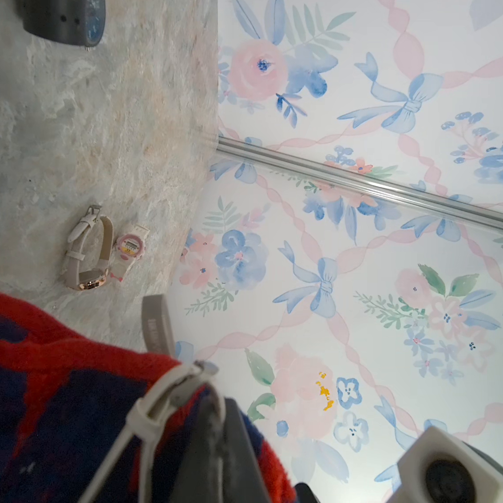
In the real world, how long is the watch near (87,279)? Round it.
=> 7 centimetres
